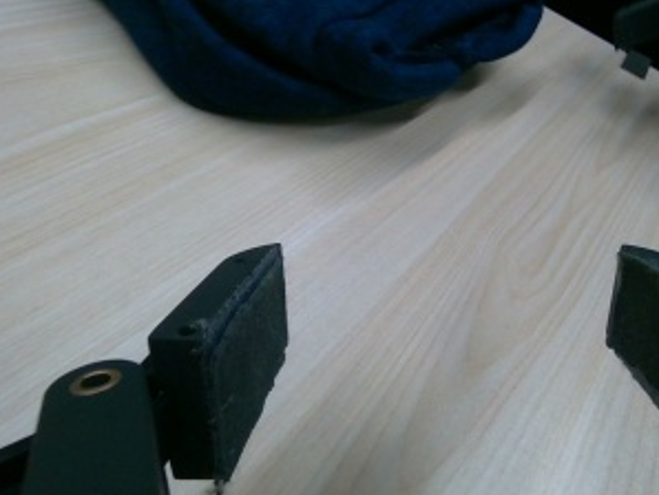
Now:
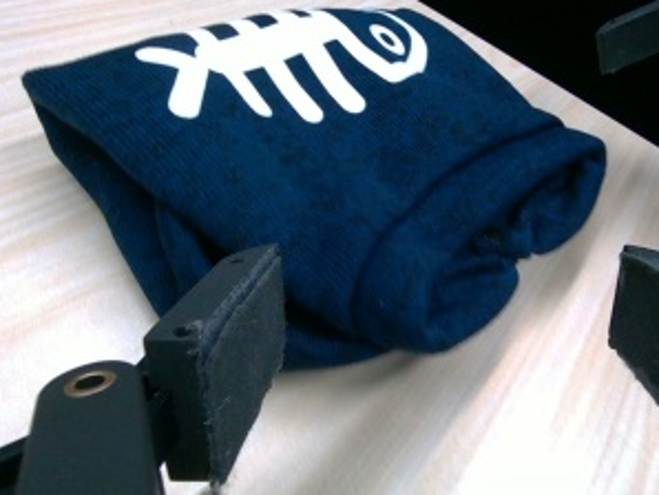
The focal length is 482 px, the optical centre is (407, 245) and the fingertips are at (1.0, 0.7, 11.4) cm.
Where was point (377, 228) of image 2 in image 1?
[337, 10]
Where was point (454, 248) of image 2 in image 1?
[403, 44]
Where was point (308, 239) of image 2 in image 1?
[278, 5]
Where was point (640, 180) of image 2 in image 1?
[584, 65]
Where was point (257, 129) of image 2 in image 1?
out of view
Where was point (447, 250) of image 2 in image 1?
[396, 40]
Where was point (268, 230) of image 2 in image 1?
out of view
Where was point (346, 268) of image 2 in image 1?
[309, 21]
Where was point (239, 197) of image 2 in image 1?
out of view
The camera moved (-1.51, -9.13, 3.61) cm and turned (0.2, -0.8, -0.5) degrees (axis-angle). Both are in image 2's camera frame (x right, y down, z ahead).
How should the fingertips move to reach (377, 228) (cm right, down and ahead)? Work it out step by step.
Match in image 1: (337, 10)
Lens distortion: small
Corrected for the turn = (337, 10) rotated by (-0.2, 0.8, 0.5) degrees = (346, 12)
Shift in y = 12 - 228 = -216 px
Pixels from centre = 12 - 245 = -233 px
Depth = (focal length · move down - pixels from centre · move ahead) / shift = (482 · (-9.13) - (-233) · 3.61) / (-216) = (-4400.66 - (-841.13)) / (-216) = -3559.53 / (-216) = 16.5 cm
Right of the camera = (x - centre x) · depth / focal length = (377 - 407) · 16.5 / 482 = -1.0 cm
Down from the camera = (y - centre y) · depth / focal length = (228 - 245) · 16.5 / 482 = -0.6 cm
Offset = (right, down, depth) - fingertips = (-1.0, -0.6, 16.5) - (1.0, 0.7, 11.4) = (-2.0, -1.3, 5.1) cm
Is that point where the fingertips would close? no
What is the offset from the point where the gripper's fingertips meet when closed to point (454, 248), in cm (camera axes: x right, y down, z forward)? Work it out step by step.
Match in image 1: (403, 44)
Lens distortion: small
Corrected for the turn = (403, 44) rotated by (-0.2, 0.8, 0.5) degrees = (411, 46)
Shift in y = 46 - 248 = -202 px
Pixels from centre = 46 - 245 = -199 px
Depth = (focal length · move down - pixels from centre · move ahead) / shift = (482 · (-9.13) - (-199) · 3.61) / (-202) = (-4400.66 - (-718.39)) / (-202) = -3682.27 / (-202) = 18.2 cm
Right of the camera = (x - centre x) · depth / focal length = (454 - 407) · 18.2 / 482 = 1.8 cm
Down from the camera = (y - centre y) · depth / focal length = (248 - 245) · 18.2 / 482 = 0.1 cm
Offset = (right, down, depth) - fingertips = (1.8, 0.1, 18.2) - (1.0, 0.7, 11.4) = (0.8, -0.6, 6.8) cm
Is that point where the fingertips would close? no
